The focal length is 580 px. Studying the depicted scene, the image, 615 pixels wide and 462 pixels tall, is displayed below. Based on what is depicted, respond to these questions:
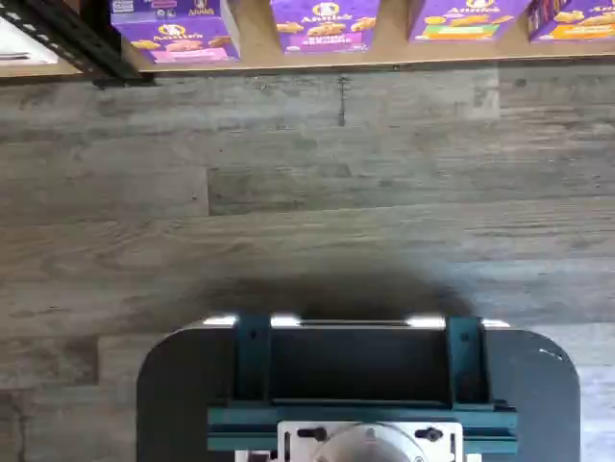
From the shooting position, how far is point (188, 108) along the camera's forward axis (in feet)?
3.283

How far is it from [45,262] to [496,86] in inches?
32.55

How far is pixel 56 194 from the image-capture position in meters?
1.004

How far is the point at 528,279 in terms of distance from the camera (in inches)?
38.58

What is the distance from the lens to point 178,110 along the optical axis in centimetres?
100.1

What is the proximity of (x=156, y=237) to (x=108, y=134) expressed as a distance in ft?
0.641

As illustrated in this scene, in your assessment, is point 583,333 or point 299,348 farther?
point 583,333

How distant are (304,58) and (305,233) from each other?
0.935 ft

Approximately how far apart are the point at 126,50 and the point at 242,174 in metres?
0.266

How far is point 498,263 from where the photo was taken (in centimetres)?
98.2

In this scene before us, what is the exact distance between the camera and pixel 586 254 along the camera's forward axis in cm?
97.8

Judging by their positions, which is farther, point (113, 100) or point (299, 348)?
point (113, 100)

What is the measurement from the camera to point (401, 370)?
63.6 centimetres

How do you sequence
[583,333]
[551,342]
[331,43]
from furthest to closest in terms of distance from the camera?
[583,333] > [331,43] > [551,342]

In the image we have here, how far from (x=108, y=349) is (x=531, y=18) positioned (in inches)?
34.46

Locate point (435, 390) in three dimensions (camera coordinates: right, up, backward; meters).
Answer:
(0.131, -0.162, -0.633)

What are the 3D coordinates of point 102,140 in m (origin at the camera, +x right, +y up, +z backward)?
(-0.368, 0.174, -1.004)

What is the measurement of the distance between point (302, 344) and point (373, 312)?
0.363 metres

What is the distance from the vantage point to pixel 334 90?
994 millimetres

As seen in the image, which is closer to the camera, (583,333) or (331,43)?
(331,43)

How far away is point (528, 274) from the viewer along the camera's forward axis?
38.59 inches

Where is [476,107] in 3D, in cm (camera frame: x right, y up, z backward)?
(27.2, 22.7, -98.9)

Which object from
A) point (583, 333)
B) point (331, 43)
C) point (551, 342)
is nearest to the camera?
point (551, 342)
